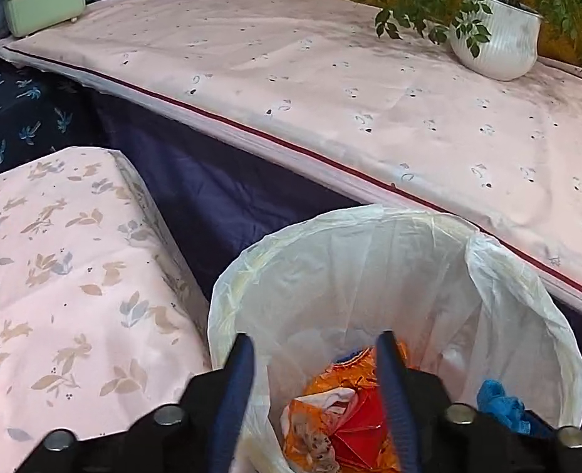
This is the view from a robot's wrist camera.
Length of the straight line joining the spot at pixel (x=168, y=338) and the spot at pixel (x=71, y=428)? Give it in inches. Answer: 3.5 in.
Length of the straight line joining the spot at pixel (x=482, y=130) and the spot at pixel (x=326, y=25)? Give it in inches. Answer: 15.3 in.
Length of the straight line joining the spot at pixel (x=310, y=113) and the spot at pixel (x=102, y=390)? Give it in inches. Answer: 11.6 in.
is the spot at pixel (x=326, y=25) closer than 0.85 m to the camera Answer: Yes.
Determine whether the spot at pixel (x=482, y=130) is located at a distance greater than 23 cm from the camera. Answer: Yes.
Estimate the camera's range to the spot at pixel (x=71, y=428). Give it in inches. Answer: 7.1 in.
